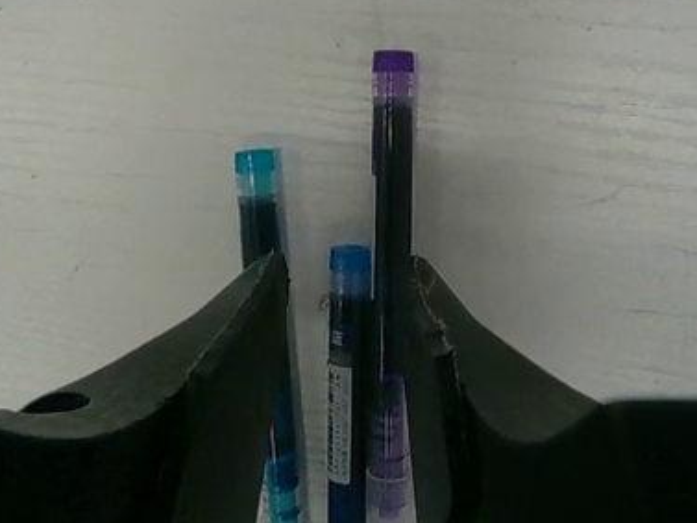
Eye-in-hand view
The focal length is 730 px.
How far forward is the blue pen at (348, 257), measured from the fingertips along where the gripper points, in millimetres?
15 mm
